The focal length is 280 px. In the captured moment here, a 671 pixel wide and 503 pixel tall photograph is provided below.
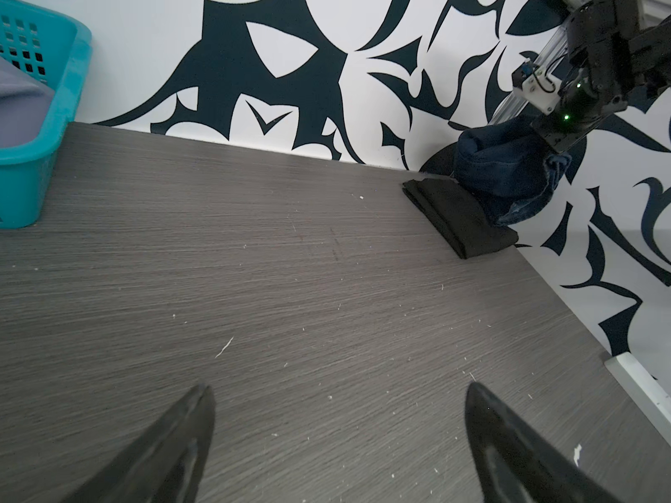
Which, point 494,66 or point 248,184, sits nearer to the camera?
point 248,184

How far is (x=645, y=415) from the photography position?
18.37 inches

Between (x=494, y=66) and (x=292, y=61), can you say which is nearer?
(x=292, y=61)

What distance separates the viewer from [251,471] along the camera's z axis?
0.744 ft

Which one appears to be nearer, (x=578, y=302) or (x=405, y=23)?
(x=405, y=23)

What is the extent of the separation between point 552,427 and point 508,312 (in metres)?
0.17

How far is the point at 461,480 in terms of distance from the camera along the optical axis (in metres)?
0.29

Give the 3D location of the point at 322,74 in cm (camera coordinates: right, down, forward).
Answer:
(-2.3, -29.7, 49.4)

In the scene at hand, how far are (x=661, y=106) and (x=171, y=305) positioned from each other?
0.85 meters

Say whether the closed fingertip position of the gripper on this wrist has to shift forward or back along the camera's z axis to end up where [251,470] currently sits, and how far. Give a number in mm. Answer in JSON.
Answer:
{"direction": "forward", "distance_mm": 132}

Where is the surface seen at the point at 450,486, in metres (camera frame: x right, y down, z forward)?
(0.111, 0.212, 0.279)

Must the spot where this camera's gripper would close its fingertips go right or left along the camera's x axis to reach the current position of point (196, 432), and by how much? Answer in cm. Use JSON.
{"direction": "left", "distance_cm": 4.1}

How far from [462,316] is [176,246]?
41.1 cm

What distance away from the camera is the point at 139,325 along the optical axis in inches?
10.13

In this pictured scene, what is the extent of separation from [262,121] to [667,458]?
0.81 metres

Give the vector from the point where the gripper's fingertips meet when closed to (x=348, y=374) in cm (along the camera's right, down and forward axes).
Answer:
(1.5, 7.6, 21.3)

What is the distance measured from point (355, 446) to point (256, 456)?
3.56 inches

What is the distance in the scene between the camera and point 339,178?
555mm

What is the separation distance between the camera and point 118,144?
0.38 metres

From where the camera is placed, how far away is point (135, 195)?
1.118 feet

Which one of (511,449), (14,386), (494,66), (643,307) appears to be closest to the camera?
(511,449)

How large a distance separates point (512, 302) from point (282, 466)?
474 mm

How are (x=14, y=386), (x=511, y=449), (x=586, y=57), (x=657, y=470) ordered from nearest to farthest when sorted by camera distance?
1. (x=511, y=449)
2. (x=14, y=386)
3. (x=586, y=57)
4. (x=657, y=470)

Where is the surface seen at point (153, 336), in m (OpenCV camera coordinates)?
(-0.164, 0.071, 0.257)

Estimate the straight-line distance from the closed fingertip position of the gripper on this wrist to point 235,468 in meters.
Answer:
0.18

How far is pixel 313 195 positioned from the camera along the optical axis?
0.49 meters

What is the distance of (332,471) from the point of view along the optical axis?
24.9 cm
